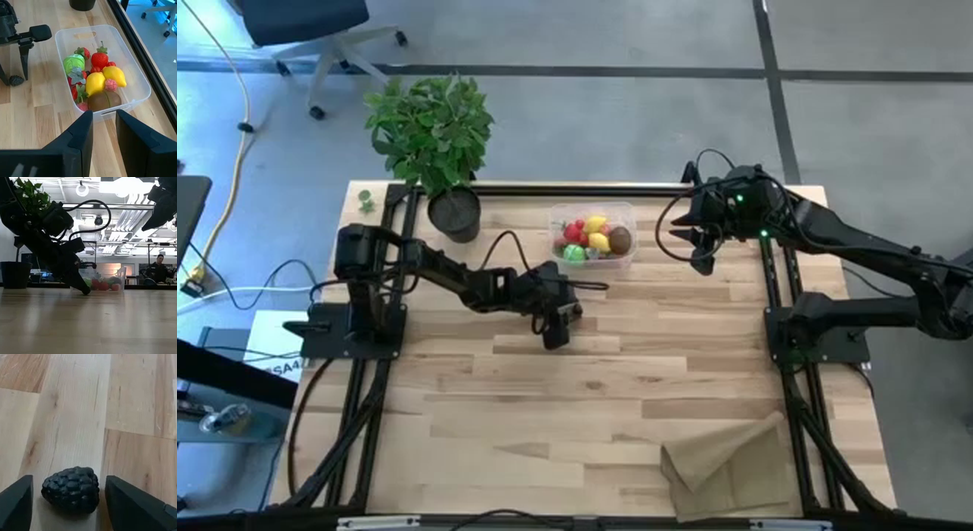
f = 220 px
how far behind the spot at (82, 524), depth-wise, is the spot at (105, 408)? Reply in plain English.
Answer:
3.7 centimeters, approximately.
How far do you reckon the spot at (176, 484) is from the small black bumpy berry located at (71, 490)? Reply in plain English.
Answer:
I get 6.1 centimeters.
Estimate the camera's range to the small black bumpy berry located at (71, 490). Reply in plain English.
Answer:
About 10.0 centimeters from the camera.
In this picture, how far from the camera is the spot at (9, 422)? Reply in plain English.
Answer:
It's about 12.7 centimeters away.
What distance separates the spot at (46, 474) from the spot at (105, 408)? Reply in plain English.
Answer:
Approximately 5.8 centimeters.
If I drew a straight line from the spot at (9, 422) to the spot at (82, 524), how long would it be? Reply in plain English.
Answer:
Straight line: 7.2 centimeters.
